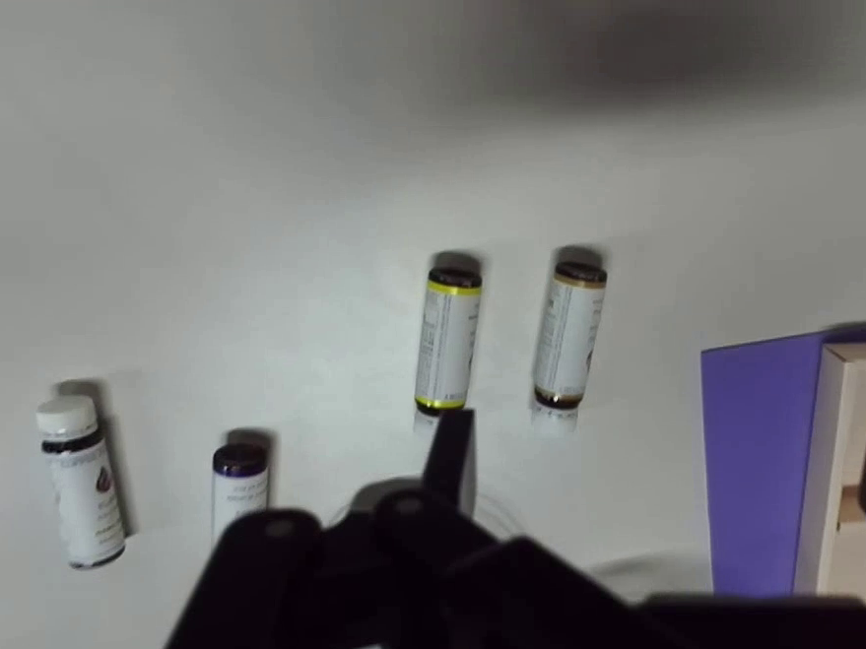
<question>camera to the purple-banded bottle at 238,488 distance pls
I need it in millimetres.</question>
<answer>~333 millimetres.</answer>
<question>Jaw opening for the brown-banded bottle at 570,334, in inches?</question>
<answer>~1.0 inches.</answer>
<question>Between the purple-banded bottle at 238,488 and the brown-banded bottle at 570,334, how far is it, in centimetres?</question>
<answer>~16.9 centimetres.</answer>
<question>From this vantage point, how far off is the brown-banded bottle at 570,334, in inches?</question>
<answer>~13.0 inches.</answer>
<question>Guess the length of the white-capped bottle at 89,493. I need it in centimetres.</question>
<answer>~8.1 centimetres.</answer>
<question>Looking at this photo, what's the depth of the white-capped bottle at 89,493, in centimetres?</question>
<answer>~32.2 centimetres.</answer>
